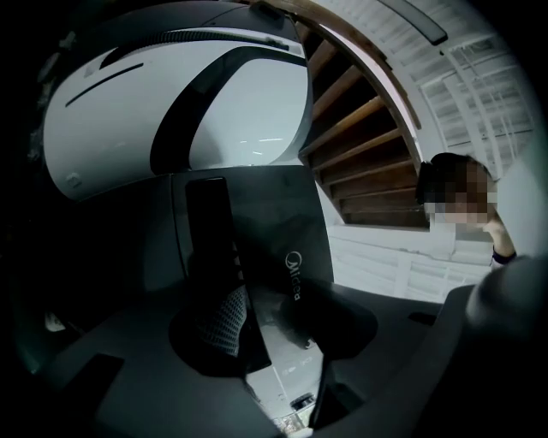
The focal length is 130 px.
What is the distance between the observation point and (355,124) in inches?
41.00

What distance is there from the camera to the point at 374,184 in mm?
1340

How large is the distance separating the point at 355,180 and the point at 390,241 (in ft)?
3.142

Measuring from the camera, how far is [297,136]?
0.368 m

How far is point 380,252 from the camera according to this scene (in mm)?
1522

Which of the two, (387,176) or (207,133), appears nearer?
(207,133)

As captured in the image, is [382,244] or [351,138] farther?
[382,244]

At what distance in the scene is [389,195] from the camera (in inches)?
51.85

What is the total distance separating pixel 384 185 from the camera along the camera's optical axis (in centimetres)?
123.2

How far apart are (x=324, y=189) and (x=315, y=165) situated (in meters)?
0.449

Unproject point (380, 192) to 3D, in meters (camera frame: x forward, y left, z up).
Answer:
(1.304, -1.274, 0.263)

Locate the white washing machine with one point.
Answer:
[120, 128]

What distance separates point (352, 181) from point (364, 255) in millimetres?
1406

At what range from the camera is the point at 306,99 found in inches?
12.09

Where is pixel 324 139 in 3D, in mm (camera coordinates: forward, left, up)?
(1388, -592, 919)

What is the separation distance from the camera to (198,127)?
23.3 centimetres

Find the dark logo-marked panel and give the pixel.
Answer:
[287, 226]

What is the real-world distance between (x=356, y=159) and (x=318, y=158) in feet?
1.761

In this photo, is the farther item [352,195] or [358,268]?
[358,268]
